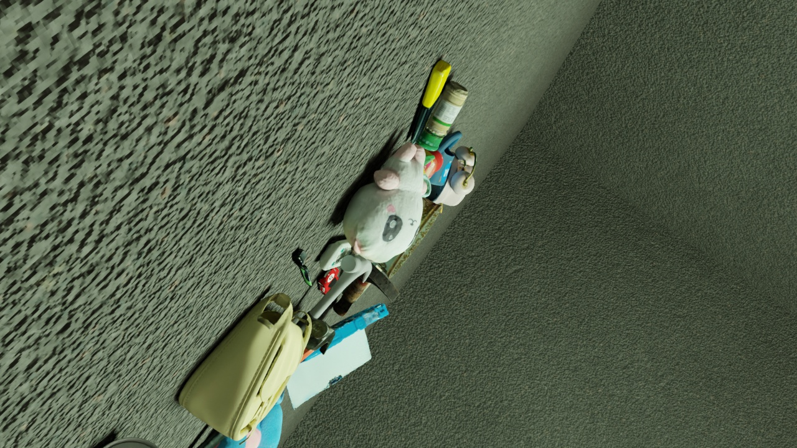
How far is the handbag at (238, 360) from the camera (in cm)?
78.0
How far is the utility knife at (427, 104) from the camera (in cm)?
81.9
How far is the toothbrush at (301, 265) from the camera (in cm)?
81.2
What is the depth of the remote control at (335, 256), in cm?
91.8
